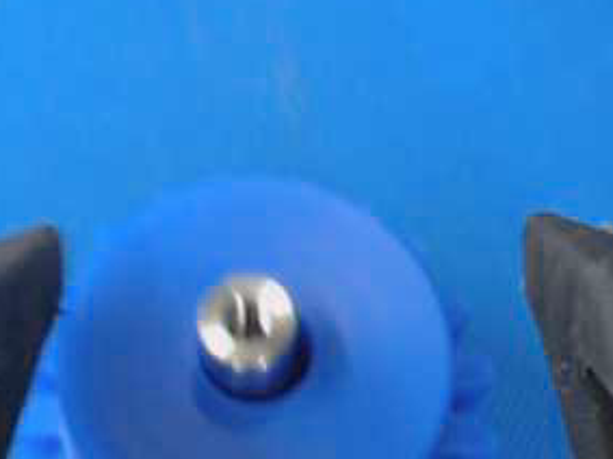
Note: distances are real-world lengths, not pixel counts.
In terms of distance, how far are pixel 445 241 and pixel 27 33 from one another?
0.081 m

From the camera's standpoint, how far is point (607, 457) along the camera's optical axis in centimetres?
13.3

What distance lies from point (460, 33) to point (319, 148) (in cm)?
3.5

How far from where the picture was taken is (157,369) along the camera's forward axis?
0.550 ft

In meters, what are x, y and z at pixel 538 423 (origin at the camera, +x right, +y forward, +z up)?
(0.035, 0.213, -0.029)

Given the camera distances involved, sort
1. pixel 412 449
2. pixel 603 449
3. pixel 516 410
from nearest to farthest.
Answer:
pixel 603 449 → pixel 412 449 → pixel 516 410

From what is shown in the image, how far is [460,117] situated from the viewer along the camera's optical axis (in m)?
0.239

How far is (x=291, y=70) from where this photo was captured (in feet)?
0.795

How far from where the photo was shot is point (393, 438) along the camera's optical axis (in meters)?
0.165

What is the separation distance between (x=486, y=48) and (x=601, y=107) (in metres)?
0.022

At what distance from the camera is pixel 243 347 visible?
161 millimetres

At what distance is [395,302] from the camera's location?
173 mm

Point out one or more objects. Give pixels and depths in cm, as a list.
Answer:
- small gear [261, 410]: 16.5 cm

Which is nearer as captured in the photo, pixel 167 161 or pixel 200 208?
pixel 200 208

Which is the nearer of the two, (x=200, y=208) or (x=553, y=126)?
(x=200, y=208)

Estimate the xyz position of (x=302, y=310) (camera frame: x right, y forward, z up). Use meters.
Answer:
(-0.001, 0.172, -0.010)

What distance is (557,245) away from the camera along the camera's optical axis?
143 mm
